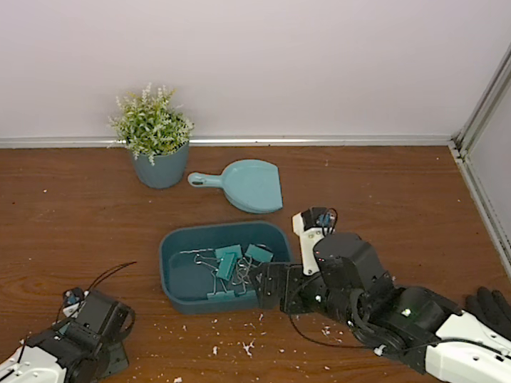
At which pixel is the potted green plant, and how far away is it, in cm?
(150, 122), 102.9 cm
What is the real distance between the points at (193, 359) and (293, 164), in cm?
51.2
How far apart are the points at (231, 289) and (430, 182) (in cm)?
55.7
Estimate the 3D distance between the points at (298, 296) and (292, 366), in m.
0.244
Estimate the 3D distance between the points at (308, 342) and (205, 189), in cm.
55.6
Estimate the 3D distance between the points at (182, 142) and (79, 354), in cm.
52.1
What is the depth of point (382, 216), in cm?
112.1
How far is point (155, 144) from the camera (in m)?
1.038
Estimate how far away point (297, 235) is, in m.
0.734
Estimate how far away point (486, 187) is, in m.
1.201
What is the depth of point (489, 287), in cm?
97.3
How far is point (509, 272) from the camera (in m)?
1.031
